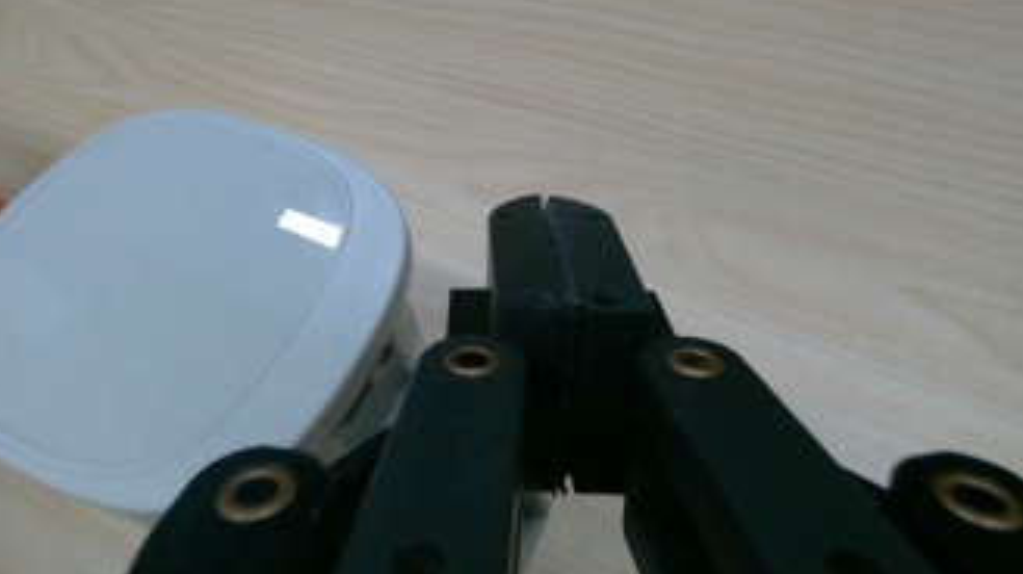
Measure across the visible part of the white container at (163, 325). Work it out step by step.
Real span ≈ 7.6 cm
Opposite edges: (85, 501), (270, 130)
Span in pixels = √((270 - 85)² + (501 - 130)²) = 415 px
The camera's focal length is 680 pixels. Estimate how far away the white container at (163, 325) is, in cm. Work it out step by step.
Distance = focal length · real span / span in pixels = 680 · 7.6 / 415 = 12.5 cm
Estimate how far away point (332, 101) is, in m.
0.318
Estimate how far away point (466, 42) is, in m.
0.334
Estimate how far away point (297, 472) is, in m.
0.060
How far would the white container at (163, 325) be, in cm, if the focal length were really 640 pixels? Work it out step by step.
Distance = focal length · real span / span in pixels = 640 · 7.6 / 415 = 11.7 cm
